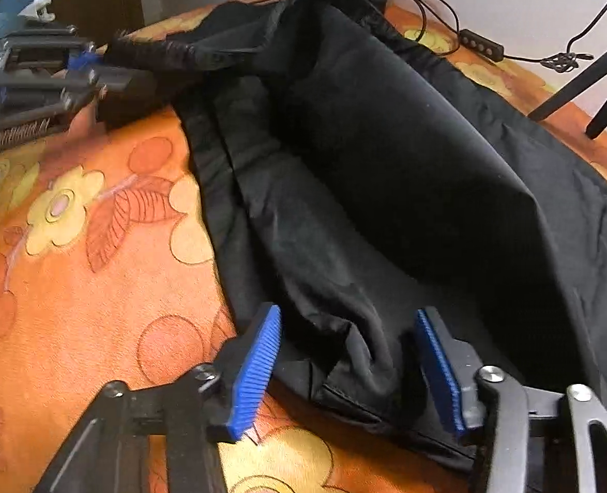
<question>How much distance separates the camera from pixel (186, 63) (centimeters)? Leave out the unit.</question>
<answer>16</answer>
<question>From this vantage point, how far off is pixel (483, 297) (centimeters)? Leave out the unit.</question>
<answer>12</answer>
<question>distance camera pixel (191, 231)
(Unit: centimeters) Leave out the unit.</question>
<answer>16</answer>
<question>From the camera, how far is pixel (506, 441) (centimeters)? Leave out the unit.</question>
<answer>5</answer>
<question>Estimate the camera's range to pixel (320, 267). (Unit: centimeters) Leave out the unit.</question>
<answer>14</answer>
